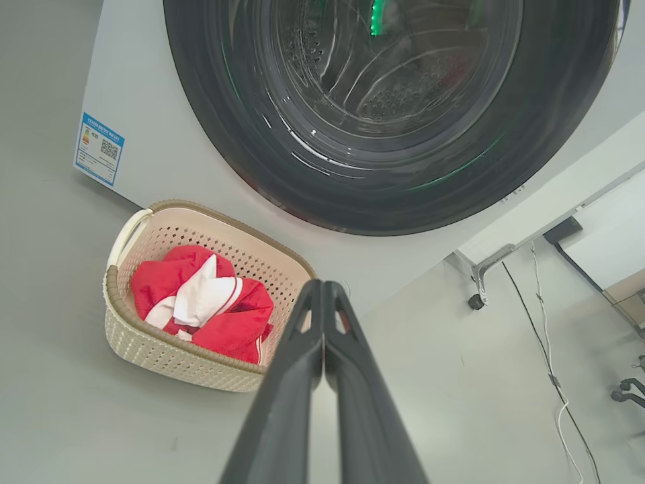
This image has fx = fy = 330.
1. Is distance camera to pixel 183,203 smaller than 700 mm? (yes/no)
Yes
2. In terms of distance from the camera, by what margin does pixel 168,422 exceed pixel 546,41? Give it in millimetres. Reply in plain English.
Depth difference is 98 mm.
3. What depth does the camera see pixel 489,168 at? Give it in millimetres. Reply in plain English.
It's 389 mm away.
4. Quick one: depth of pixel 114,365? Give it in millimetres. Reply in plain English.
The depth is 424 mm.
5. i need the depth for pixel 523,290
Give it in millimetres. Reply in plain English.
Close to 1693 mm.
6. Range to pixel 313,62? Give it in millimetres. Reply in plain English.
About 422 mm from the camera.
